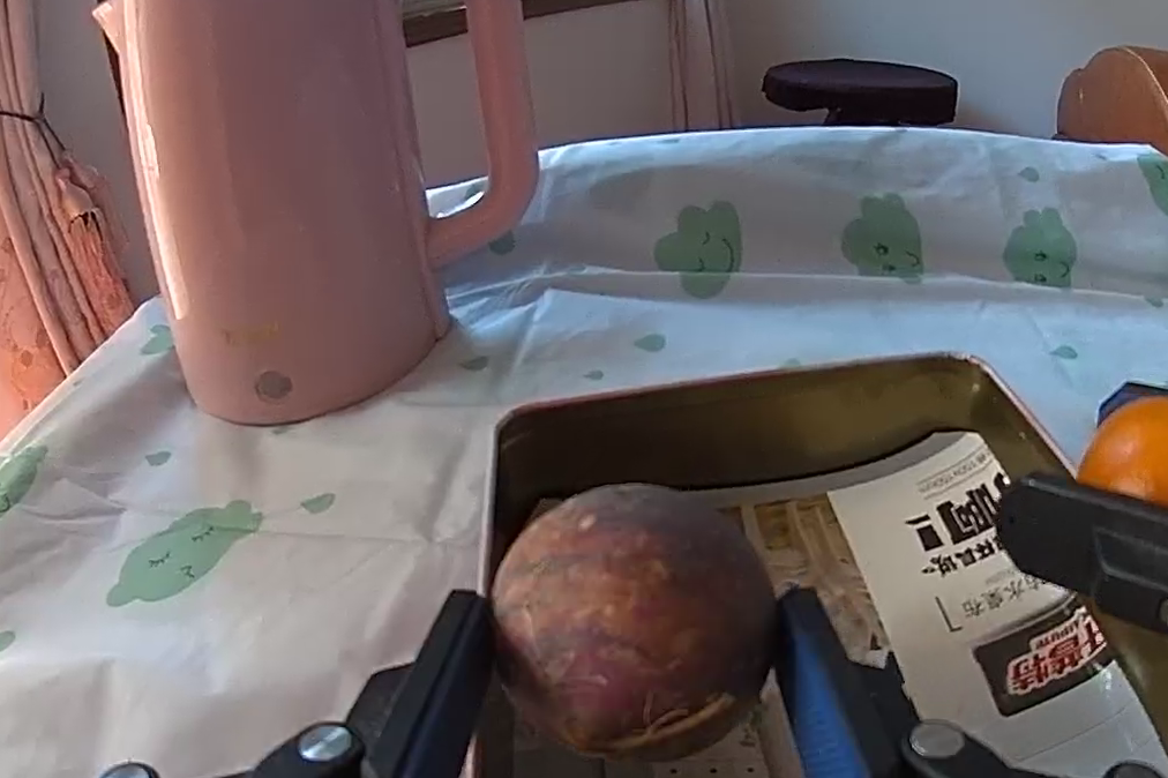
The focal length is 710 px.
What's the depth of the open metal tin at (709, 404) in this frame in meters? 0.206
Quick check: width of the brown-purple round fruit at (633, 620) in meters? 0.044
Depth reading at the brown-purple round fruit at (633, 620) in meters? 0.097
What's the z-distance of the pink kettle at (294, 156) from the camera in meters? 0.241
